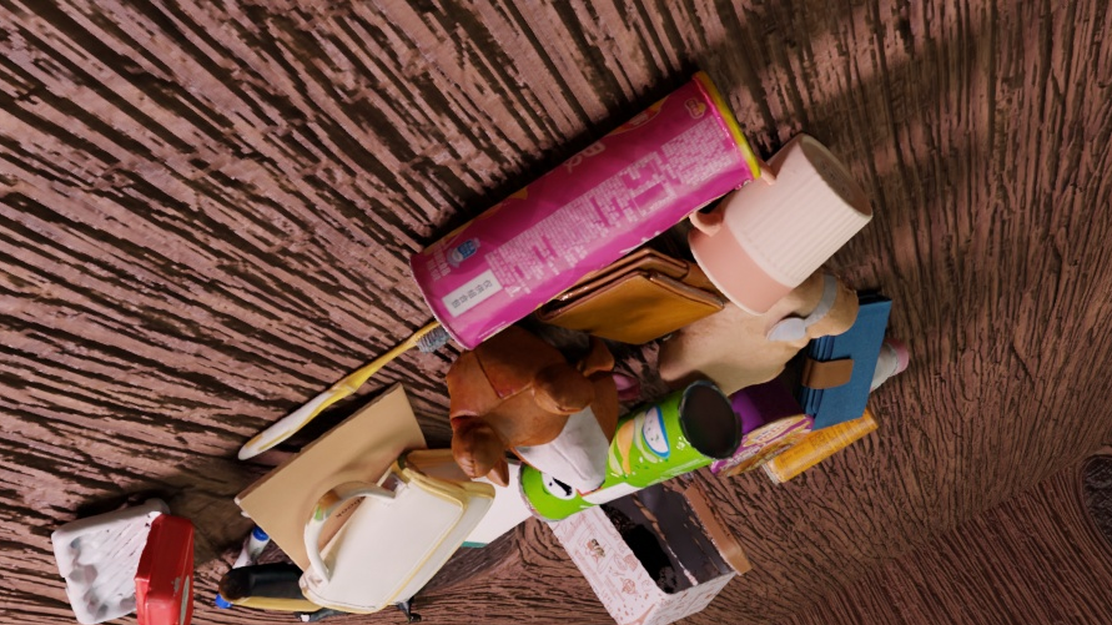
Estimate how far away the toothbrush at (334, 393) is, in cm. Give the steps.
Edge pixels: (239, 460), (442, 330)
Physical size parallel to the image plane ~ 17.1 cm
Size in pixels = sqrt((442 - 239)**2 + (460 - 330)**2) = 241 px
Focal length ~ 1150 px
Distance = focal length * physical size / size in pixels = 1150 * 17.1 / 241 = 81.6 cm
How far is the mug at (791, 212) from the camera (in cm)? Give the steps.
Edge pixels: (710, 281), (848, 171)
Physical size parallel to the image plane ~ 12.4 cm
Size in pixels = sqrt((848 - 710)**2 + (281 - 171)**2) = 176 px
Distance = focal length * physical size / size in pixels = 1150 * 12.4 / 176 = 81.0 cm
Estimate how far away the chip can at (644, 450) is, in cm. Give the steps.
Edge pixels: (529, 508), (732, 407)
Physical size parallel to the image plane ~ 20.2 cm
Size in pixels = sqrt((732 - 529)**2 + (508 - 407)**2) = 227 px
Distance = focal length * physical size / size in pixels = 1150 * 20.2 / 227 = 102.3 cm
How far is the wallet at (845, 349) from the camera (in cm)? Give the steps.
Edge pixels: (860, 292), (823, 428)
Physical size parallel to the image plane ~ 14.0 cm
Size in pixels = sqrt((860 - 823)**2 + (428 - 292)**2) = 141 px
Distance = focal length * physical size / size in pixels = 1150 * 14.0 / 141 = 114.2 cm
